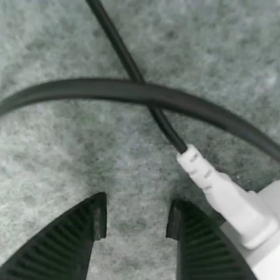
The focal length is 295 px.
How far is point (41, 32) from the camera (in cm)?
9.3
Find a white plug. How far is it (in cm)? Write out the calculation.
Position in the image: (211, 187)
Edges: (181, 154), (266, 239)
Span in the image = √((266 - 181)² + (239 - 154)²) = 120 px
Real span ≈ 4.0 cm
Distance = focal length · real span / span in the image = 295 · 4.0 / 120 = 9.8 cm
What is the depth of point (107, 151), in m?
0.11
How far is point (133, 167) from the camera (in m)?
0.12
